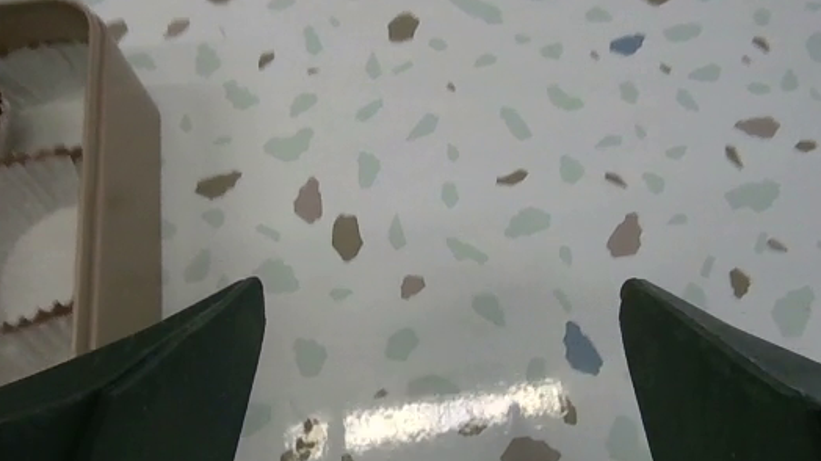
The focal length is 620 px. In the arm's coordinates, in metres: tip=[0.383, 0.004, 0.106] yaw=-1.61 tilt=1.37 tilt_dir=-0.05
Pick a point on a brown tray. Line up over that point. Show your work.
Brown tray: at (118, 243)
Spot straight below the gripper: (438, 385)
Offset right in the picture ≈ -0.107 m
Offset up in the picture ≈ 0.036 m
Picture right, in the arm's axes = (cos(yaw), sin(yaw)) = (cos(-1.61), sin(-1.61)) = (-0.039, -0.999)
Picture up, in the arm's axes = (-sin(yaw), cos(yaw)) = (0.999, -0.039)
Move = offset right * picture right + offset up * picture up = -0.107 * (-0.039, -0.999) + 0.036 * (0.999, -0.039) = (0.040, 0.105) m
Goal = tip + move = (0.383, 0.004) + (0.040, 0.105) = (0.423, 0.109) m
Length of the move = sqrt(0.040^2 + 0.105^2) = 0.112 m
Lined up before moving (within 0.02 m)? 0.112 >= 0.02, so no
